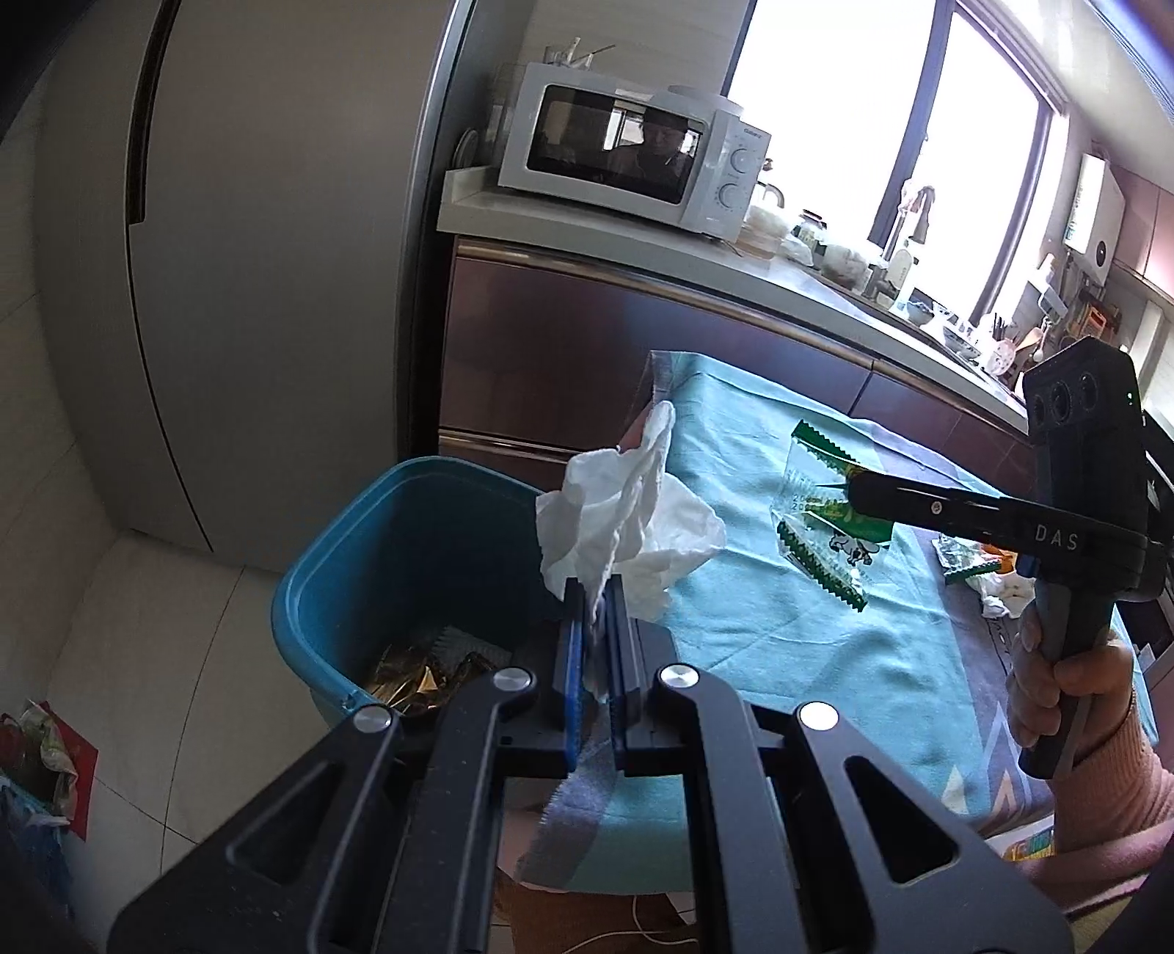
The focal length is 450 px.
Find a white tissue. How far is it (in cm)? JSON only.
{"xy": [625, 518], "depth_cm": 12.9}
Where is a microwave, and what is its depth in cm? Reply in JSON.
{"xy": [666, 157], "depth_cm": 62.7}
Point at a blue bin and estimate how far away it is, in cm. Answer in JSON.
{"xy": [438, 544], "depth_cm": 36.0}
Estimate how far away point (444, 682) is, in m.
0.35
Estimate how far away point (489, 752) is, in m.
0.06
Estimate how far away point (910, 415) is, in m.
0.75
